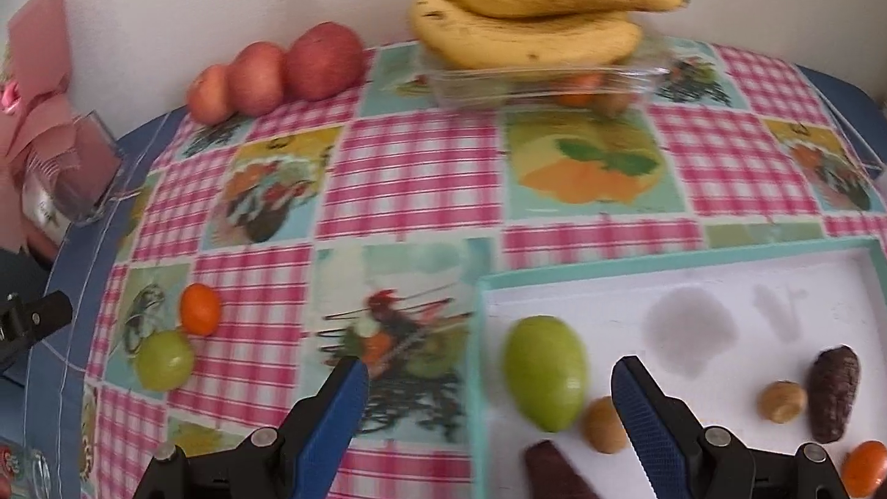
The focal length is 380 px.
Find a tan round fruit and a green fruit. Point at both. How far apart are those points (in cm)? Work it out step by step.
Tan round fruit: at (603, 428), depth ≈ 14.5 cm
Green fruit: at (544, 359), depth ≈ 15.1 cm
Gap in the image plane ≈ 4.1 cm
Depth gap = 15.1 - 14.5 = 0.6 cm
Straight-line distance = sqrt(gap in the image plane^2 + depth gap^2) = sqrt(4.1^2 + 0.6^2) = 4.1 cm
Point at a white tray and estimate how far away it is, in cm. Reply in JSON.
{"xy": [779, 304], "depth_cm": 17.6}
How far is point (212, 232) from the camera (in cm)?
24.3
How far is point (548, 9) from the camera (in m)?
0.224
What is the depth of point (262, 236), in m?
0.235
